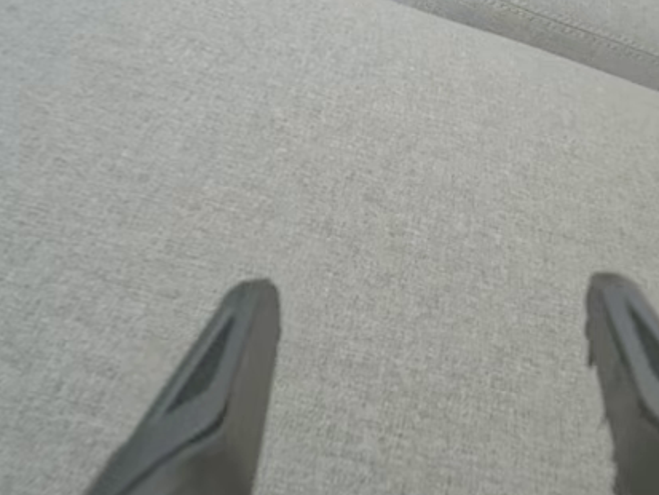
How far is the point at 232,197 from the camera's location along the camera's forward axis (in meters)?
0.256

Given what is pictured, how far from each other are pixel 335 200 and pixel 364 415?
8.6cm

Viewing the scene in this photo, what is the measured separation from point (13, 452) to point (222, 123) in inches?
5.59

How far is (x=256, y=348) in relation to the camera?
9.8 cm

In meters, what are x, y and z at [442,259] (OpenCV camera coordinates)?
(0.038, 0.004, 0.254)

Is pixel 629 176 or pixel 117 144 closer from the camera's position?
pixel 117 144

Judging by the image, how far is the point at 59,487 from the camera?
0.579 feet

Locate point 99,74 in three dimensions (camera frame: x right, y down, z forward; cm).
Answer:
(-8.3, -6.3, 29.5)

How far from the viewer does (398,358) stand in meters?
0.219

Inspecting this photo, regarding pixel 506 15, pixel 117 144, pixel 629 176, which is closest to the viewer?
pixel 117 144

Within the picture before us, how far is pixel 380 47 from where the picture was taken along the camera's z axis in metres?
0.370

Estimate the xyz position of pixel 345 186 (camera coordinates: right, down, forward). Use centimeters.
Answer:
(0.6, -2.1, 27.2)

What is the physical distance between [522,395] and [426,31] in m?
0.248

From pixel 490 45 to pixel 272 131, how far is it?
0.595 feet

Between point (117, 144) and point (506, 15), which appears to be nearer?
point (117, 144)

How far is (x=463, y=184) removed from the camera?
28.8 cm

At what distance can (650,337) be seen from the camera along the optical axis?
0.087 meters

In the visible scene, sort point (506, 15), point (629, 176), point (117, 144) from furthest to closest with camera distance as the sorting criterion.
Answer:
1. point (506, 15)
2. point (629, 176)
3. point (117, 144)

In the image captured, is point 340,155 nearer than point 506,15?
Yes

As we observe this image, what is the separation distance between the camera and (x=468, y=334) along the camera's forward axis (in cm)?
23.1

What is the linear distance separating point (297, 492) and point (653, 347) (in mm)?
119

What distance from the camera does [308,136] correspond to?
0.955 feet

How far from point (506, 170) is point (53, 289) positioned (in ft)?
0.566
